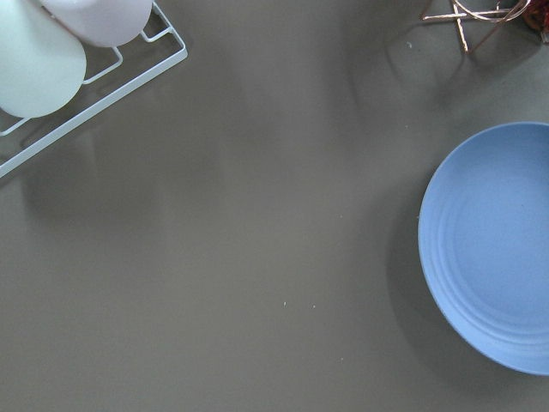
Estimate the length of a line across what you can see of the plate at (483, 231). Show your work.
Physical span ≈ 20.2 cm
Edge pixels: (483, 130), (483, 354)
Apparent span = 354 - 130 = 224 px
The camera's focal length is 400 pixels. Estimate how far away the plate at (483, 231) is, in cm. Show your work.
Distance from the camera = focal length × physical span / apparent span = 400 × 20.2 / 224 = 36.1 cm
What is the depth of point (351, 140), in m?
0.389
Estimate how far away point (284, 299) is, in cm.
36.1
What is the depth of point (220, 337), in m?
0.353
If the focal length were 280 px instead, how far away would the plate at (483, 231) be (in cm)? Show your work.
Distance from the camera = focal length × physical span / apparent span = 280 × 20.2 / 224 = 25.2 cm
